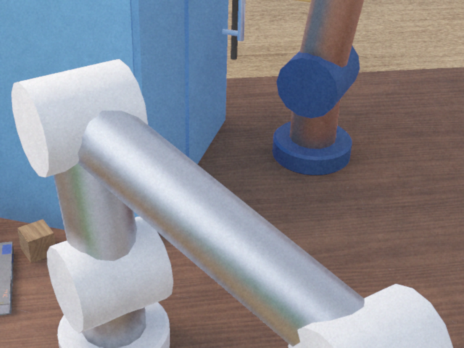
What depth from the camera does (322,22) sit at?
3.502ft

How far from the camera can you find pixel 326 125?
116.4cm

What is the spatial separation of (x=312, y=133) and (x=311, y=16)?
0.183 metres

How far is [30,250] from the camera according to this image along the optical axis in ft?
3.213

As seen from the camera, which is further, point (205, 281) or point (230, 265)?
point (205, 281)

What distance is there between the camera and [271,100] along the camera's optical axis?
1.389 metres

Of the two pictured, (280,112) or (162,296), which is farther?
(280,112)

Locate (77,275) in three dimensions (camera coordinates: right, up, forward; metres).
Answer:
(-0.153, -0.100, 0.750)

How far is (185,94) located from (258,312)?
49.8cm

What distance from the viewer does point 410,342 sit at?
2.015 feet

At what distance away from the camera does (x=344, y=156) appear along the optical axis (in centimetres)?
118.5

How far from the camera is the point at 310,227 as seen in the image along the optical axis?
1072 millimetres

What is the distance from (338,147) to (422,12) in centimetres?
268.4

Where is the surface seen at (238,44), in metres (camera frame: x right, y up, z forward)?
(0.030, 0.560, 3.283)

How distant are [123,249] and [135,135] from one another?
0.134 meters

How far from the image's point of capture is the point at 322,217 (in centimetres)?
109.2

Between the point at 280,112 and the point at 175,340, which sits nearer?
the point at 175,340
